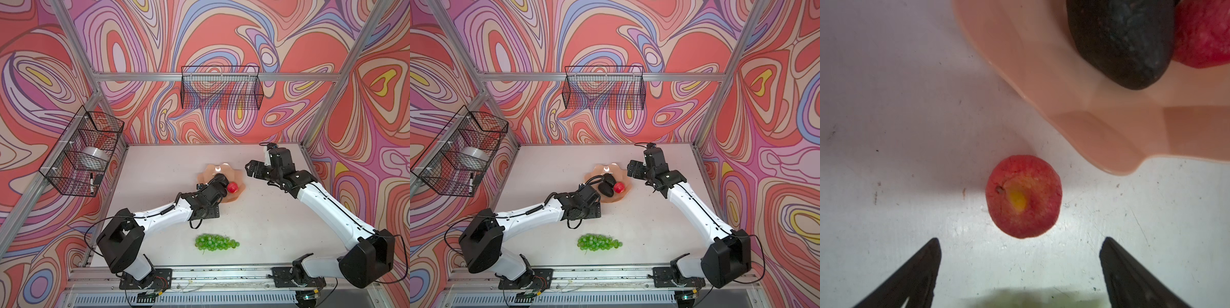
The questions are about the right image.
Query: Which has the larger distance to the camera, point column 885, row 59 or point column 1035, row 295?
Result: point column 1035, row 295
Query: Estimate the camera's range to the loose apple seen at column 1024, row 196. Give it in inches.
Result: 4.3 in
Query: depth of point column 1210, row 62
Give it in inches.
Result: 5.0 in
